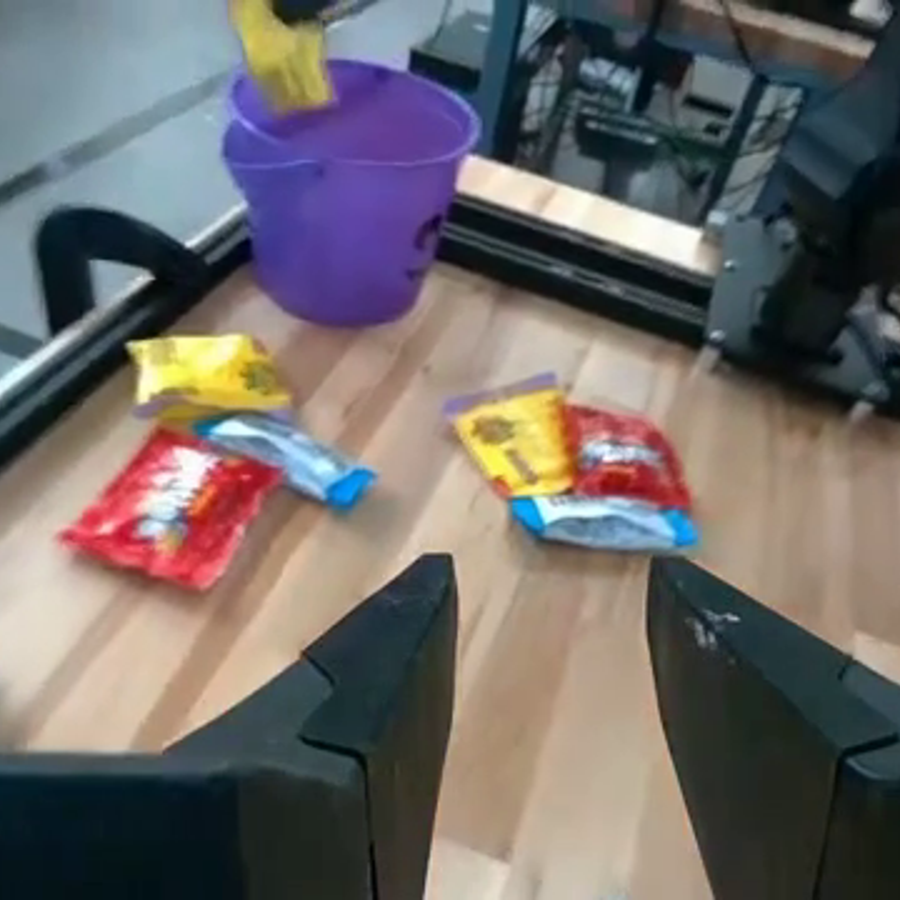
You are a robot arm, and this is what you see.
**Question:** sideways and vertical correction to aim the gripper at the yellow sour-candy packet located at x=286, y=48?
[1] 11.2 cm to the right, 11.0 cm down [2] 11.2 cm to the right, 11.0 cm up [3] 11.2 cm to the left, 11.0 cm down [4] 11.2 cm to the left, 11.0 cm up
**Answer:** 4

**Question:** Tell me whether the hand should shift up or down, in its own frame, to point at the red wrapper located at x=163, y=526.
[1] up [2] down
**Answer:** 2

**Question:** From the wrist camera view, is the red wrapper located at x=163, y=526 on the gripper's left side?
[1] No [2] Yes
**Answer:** 2

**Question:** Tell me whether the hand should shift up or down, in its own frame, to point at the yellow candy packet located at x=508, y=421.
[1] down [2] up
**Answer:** 1

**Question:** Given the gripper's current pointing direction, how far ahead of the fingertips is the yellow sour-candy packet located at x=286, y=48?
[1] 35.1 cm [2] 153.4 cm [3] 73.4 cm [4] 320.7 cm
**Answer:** 1

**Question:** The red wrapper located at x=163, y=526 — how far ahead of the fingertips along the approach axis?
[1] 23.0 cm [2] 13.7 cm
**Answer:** 1

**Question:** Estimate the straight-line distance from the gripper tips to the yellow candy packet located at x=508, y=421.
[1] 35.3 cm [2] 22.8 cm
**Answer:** 1

